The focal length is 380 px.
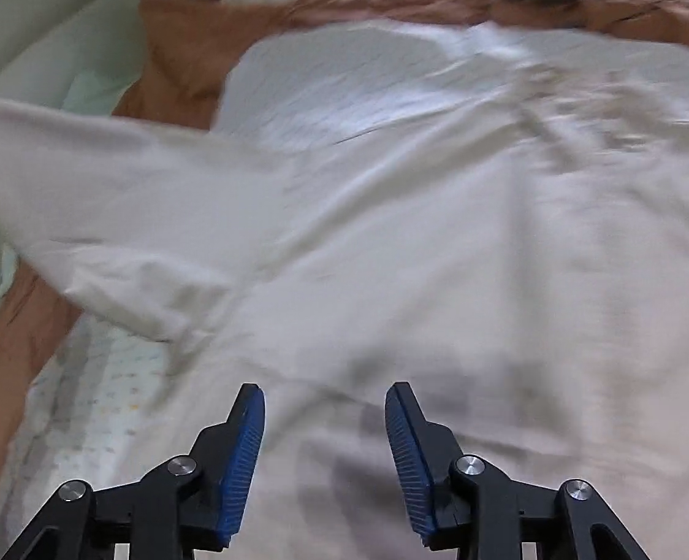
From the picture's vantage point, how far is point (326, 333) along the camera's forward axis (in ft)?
0.915

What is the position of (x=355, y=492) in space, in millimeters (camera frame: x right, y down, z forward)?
(8, 128, 203)

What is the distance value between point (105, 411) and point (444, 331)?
1.046 ft

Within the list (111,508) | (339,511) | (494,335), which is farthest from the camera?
(494,335)

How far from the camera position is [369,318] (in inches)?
10.92

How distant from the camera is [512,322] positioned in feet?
0.788

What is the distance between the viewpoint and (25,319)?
1.536 ft

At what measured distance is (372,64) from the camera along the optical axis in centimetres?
49.5

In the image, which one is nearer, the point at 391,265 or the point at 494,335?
the point at 494,335

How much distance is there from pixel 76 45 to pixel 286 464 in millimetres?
1145

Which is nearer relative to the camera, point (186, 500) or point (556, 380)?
point (186, 500)

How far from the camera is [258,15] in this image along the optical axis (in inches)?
24.28

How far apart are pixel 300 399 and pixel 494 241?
0.189 metres

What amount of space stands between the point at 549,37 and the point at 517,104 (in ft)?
0.617

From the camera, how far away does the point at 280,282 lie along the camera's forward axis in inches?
12.70

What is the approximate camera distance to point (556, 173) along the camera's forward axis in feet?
0.969

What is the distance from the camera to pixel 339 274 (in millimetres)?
310

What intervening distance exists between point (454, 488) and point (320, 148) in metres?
0.424

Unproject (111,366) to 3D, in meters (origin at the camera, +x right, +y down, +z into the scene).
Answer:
(-0.245, 0.090, 0.337)

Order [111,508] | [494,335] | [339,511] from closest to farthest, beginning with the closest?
[111,508] → [339,511] → [494,335]

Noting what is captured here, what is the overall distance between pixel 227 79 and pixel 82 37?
0.625 meters

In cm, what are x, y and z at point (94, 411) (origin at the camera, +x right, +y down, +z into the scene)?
(-25.0, 13.1, 30.3)

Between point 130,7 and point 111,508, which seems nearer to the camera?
point 111,508
